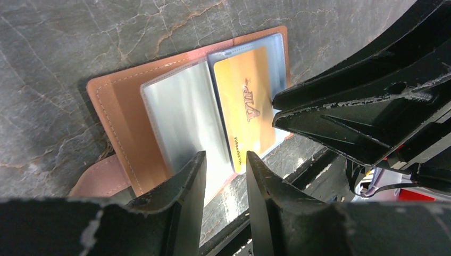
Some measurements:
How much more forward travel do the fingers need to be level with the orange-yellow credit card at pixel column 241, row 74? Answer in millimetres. The orange-yellow credit card at pixel column 241, row 74 is 54 mm ahead.
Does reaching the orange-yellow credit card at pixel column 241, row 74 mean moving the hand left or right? Should be right.
